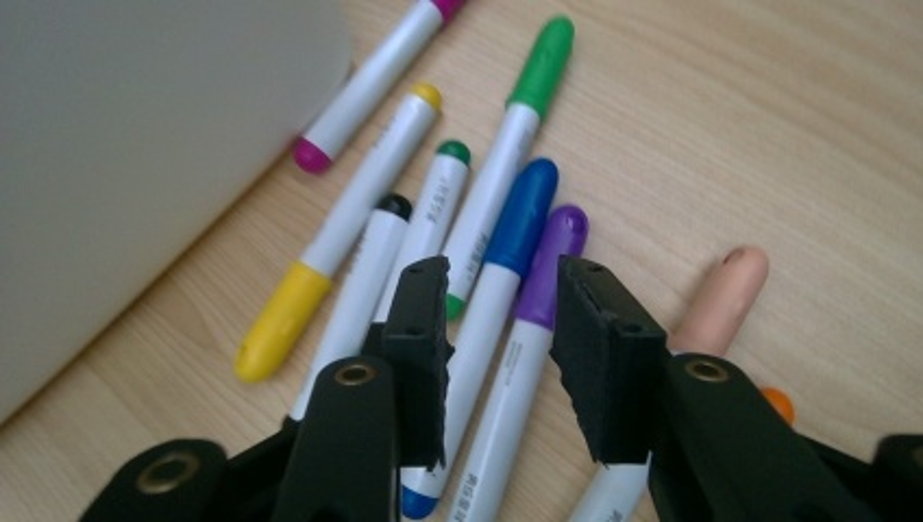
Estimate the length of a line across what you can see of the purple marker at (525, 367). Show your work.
Real size ≈ 1.3 cm
Opposite edges: (503, 359), (540, 372)
Size in the image = √((540 - 503)² + (372 - 359)²) = 39 px
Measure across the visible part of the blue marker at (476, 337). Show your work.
Real size ≈ 1.3 cm
Opposite edges: (460, 331), (494, 344)
Size in the image = √((494 - 460)² + (344 - 331)²) = 36 px
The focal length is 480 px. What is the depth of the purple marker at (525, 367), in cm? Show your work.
Distance = focal length × real size / size in the image = 480 × 1.3 / 39 = 16.0 cm
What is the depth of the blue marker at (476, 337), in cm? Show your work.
Distance = focal length × real size / size in the image = 480 × 1.3 / 36 = 17.3 cm
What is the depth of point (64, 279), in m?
0.15
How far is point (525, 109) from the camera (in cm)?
18.6
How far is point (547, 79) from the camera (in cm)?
18.9
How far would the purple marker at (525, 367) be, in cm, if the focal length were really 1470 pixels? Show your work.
Distance = focal length × real size / size in the image = 1470 × 1.3 / 39 = 49.0 cm
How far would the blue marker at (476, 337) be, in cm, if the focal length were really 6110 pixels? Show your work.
Distance = focal length × real size / size in the image = 6110 × 1.3 / 36 = 220.6 cm
